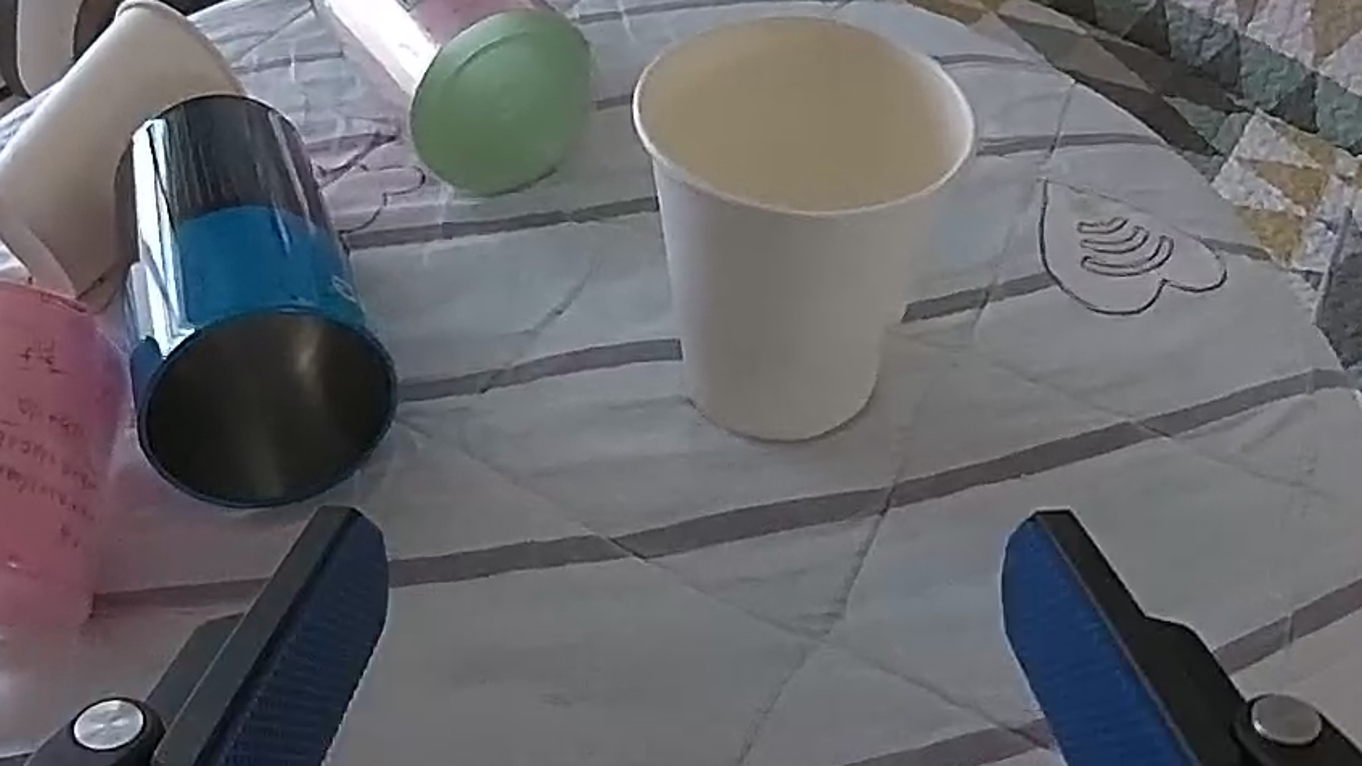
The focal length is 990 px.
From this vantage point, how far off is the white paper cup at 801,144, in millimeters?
The depth is 220 mm.
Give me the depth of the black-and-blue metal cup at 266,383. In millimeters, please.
It's roughly 214 mm from the lens.
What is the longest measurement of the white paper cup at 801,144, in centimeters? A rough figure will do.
I'd guess 10 cm.
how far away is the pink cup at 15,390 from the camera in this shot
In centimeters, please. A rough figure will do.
It's about 19 cm away.
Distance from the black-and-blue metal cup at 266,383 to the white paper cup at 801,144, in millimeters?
Roughly 135 mm.
